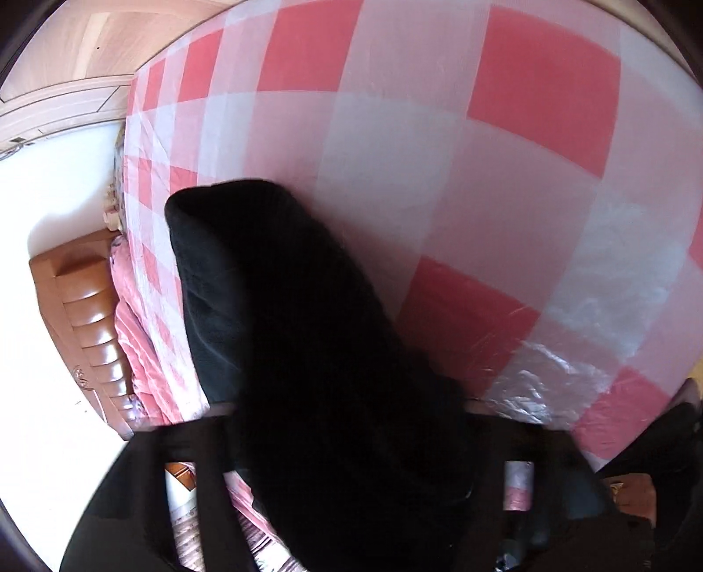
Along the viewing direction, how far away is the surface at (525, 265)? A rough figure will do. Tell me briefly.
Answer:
Approximately 78 mm.
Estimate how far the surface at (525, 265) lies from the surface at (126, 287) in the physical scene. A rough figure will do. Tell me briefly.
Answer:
Around 1386 mm.
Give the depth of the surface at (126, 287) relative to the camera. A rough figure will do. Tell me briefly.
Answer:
Roughly 938 mm from the viewpoint.
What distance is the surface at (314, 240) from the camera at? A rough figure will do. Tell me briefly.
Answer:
Maybe 103 mm.
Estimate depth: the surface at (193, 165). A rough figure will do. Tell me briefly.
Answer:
The surface at (193, 165) sits about 158 mm away.
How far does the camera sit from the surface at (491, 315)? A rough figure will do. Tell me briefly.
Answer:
The depth is 91 mm.
